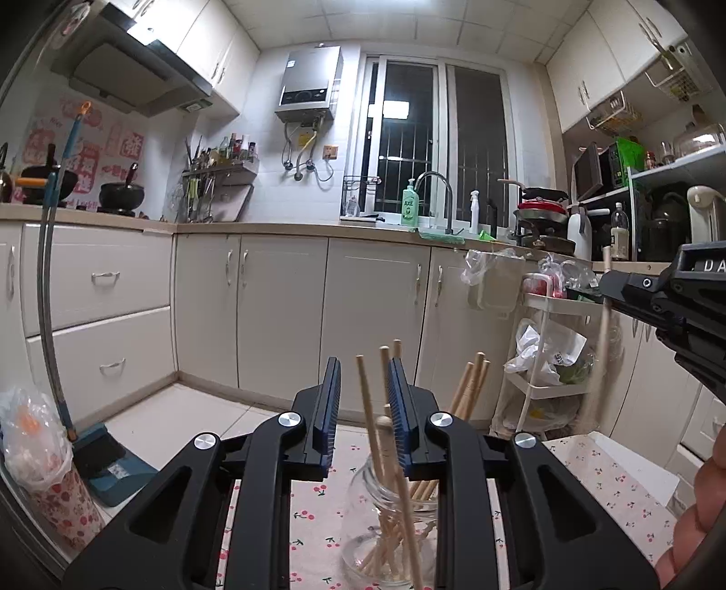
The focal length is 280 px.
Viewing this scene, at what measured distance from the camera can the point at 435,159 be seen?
1.563 m

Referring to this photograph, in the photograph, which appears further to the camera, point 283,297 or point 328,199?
point 328,199

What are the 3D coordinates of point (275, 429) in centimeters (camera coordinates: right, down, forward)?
(-2.5, 3.9, 7.3)

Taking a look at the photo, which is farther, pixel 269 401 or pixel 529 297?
pixel 269 401

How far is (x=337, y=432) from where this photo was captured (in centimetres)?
101.1

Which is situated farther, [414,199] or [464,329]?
[414,199]

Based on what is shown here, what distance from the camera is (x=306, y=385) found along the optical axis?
1083 millimetres

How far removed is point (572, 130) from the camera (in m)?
1.127

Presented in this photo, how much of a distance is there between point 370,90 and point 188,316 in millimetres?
1800

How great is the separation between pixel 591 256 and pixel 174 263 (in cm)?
196.2

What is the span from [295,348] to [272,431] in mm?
1034

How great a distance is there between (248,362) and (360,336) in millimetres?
500

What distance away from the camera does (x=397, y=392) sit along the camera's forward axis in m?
0.097

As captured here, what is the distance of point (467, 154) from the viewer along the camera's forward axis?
5.035 feet

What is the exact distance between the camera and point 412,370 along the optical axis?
1019 millimetres

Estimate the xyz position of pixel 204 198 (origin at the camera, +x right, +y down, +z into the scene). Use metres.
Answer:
(-0.946, -0.587, 1.425)

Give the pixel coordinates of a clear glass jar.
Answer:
(363, 540)

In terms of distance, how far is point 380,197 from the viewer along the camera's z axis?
64.05 inches
